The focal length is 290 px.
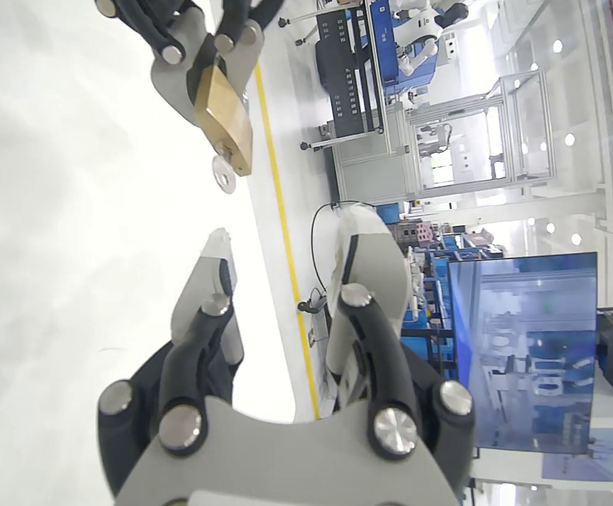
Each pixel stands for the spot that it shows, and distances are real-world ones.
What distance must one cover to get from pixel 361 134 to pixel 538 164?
1.925 metres

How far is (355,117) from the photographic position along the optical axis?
263.9 centimetres

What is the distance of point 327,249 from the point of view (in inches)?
121.68

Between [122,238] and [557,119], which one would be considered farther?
[557,119]

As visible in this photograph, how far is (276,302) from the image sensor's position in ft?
6.372

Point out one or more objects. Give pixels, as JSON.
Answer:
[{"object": "wall poster", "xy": [594, 463]}]

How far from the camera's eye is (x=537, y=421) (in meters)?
1.992

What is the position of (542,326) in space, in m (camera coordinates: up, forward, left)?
(-0.451, 1.885, -1.450)

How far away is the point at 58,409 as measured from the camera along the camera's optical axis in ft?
0.689

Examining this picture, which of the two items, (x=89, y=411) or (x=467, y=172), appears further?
(x=467, y=172)

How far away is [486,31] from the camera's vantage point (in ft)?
18.028

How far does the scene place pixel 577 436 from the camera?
1932mm

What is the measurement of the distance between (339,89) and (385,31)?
0.570m

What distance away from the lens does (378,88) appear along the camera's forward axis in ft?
7.870

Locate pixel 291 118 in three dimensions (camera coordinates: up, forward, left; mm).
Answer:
(1198, 2514, 122)

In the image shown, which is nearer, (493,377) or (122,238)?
(122,238)

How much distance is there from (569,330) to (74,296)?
244.4 centimetres

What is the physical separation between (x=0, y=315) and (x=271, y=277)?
175.2 centimetres
